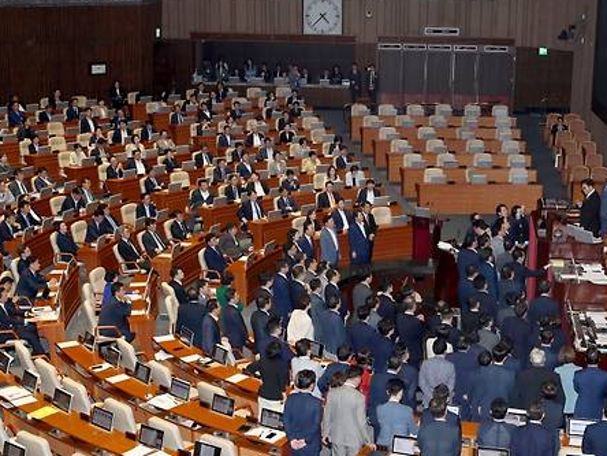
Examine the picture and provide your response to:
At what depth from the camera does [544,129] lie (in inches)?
1278

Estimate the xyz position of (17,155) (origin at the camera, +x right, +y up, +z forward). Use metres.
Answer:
(-6.09, 1.54, 25.53)

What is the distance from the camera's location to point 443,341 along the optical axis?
12.3m

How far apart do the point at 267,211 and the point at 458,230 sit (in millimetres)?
3998

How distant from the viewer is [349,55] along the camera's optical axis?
36134 millimetres

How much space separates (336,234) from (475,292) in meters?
5.28

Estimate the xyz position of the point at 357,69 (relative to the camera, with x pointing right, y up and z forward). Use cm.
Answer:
(161, 472, 3561)

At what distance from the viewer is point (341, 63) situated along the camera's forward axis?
119 feet

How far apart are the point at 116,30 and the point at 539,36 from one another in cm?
1236

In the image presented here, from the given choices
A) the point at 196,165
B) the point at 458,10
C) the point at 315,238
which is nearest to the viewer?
the point at 315,238

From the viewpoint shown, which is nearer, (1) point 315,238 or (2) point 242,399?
(2) point 242,399

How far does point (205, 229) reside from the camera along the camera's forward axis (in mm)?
21124

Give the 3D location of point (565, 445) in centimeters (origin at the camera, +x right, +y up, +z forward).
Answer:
(254, -211, 1161)

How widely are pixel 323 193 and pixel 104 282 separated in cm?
599

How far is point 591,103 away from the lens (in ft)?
95.3

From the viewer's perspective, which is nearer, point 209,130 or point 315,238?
point 315,238

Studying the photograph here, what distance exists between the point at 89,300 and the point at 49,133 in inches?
486

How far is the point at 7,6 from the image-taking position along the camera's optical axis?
2993 centimetres

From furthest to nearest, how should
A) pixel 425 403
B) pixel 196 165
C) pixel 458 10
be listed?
pixel 458 10 → pixel 196 165 → pixel 425 403

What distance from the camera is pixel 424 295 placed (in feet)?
63.3

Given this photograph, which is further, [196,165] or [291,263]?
[196,165]

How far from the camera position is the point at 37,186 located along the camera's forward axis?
21.3m

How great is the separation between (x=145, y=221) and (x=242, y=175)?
168 inches
